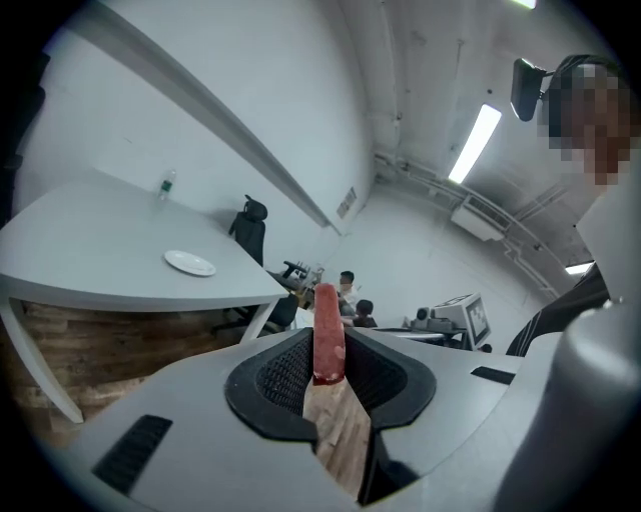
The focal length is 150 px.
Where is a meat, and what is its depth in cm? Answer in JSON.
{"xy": [328, 329], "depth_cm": 9.7}
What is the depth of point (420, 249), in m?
2.65
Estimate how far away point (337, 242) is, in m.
3.18
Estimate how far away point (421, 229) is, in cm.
270.1
